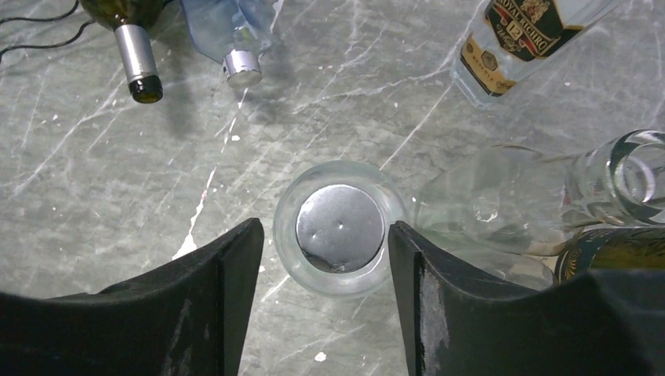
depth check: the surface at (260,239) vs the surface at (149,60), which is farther surface at (149,60)
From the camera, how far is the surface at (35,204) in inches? 14.3
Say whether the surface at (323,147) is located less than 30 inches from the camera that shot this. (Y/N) Y
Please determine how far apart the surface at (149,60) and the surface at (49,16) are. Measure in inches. 7.3
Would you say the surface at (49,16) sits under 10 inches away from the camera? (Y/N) N
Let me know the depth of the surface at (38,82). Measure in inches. 15.0
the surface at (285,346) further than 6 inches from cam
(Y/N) Y
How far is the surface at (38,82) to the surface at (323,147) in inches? 13.1
